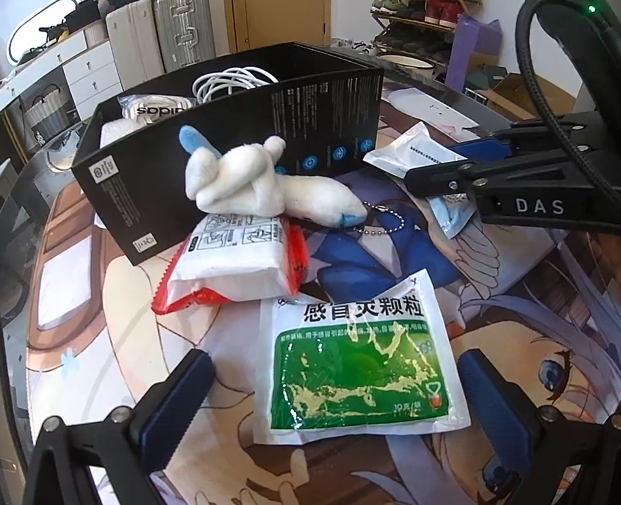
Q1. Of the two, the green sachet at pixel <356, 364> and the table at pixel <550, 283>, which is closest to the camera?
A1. The green sachet

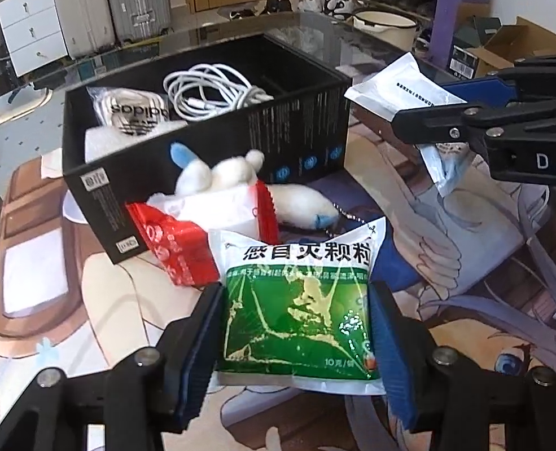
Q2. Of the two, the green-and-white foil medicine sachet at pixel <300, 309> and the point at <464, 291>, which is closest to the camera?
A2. The green-and-white foil medicine sachet at pixel <300, 309>

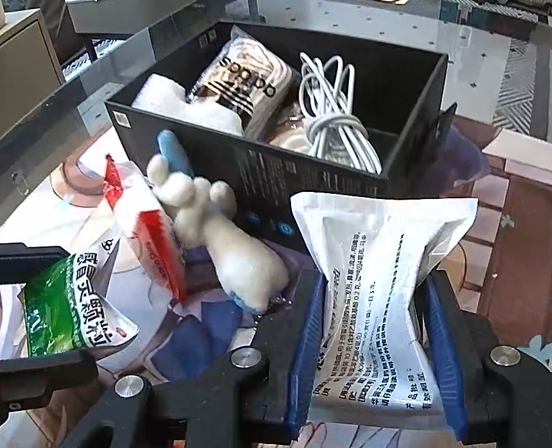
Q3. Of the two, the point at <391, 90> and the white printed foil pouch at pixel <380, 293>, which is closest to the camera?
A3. The white printed foil pouch at pixel <380, 293>

